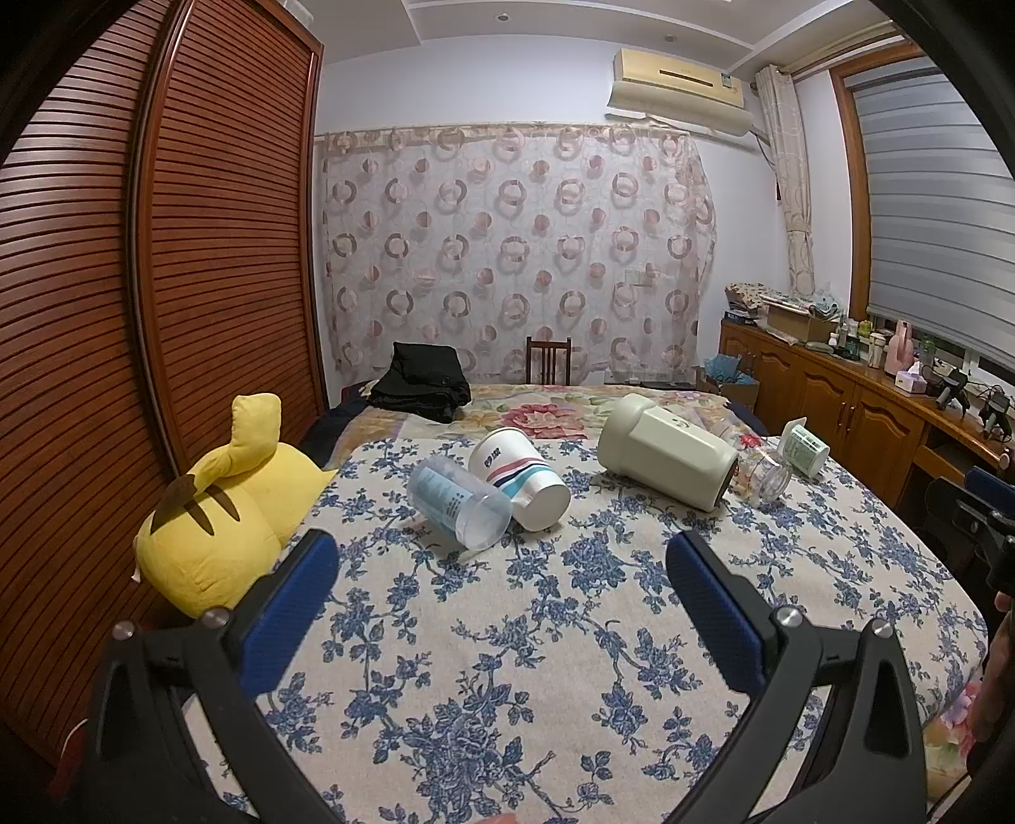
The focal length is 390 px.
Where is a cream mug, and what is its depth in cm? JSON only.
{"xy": [667, 460], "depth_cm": 35.4}
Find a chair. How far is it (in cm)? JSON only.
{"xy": [549, 360], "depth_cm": 220.6}
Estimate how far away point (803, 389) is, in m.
1.392
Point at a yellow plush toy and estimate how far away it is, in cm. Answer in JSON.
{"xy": [222, 514], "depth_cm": 47.8}
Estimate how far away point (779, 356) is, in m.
1.578
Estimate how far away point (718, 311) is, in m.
2.086
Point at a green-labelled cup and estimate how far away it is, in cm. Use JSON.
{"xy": [805, 447], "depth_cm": 39.1}
